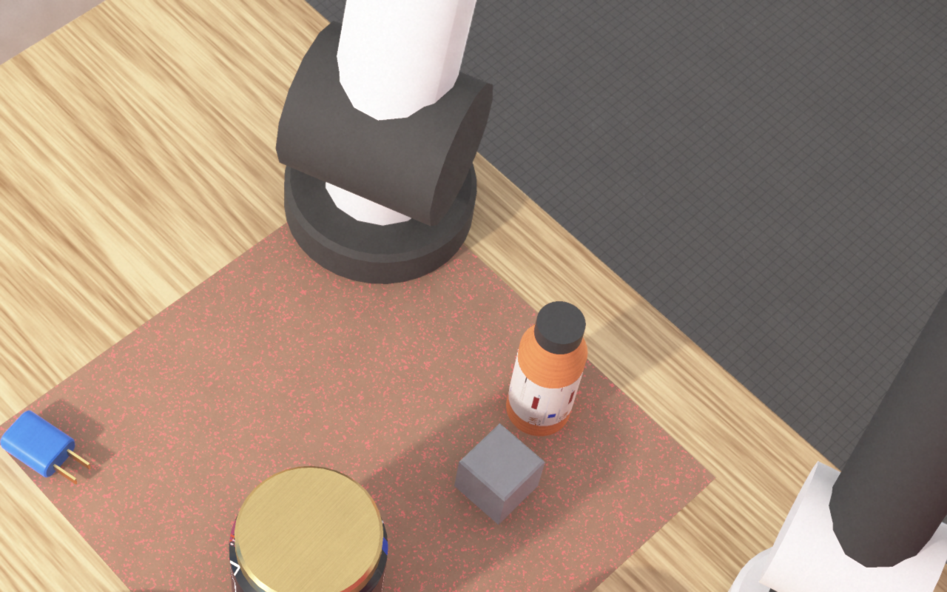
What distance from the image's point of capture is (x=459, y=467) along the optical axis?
3.459 feet

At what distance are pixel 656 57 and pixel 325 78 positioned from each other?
1.330 m

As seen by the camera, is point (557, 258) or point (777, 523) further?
point (557, 258)

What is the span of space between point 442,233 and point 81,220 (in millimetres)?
248

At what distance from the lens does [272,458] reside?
42.50 inches

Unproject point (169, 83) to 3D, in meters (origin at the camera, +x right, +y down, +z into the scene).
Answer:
(-0.219, -0.154, 1.227)

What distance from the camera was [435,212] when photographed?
3.577 feet

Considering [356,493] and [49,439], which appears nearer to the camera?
[356,493]

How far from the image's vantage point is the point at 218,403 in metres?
1.096

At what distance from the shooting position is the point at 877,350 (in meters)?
2.119

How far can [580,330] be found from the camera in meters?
1.021

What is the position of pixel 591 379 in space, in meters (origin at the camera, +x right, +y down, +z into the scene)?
(0.079, 0.056, 1.131)

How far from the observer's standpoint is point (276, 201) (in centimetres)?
118.2

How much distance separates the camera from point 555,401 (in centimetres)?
106.5

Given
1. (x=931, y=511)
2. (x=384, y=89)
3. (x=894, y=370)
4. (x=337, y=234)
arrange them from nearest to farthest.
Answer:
(x=931, y=511) → (x=384, y=89) → (x=337, y=234) → (x=894, y=370)

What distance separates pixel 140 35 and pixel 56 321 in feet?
0.812

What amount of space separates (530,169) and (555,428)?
1140 millimetres
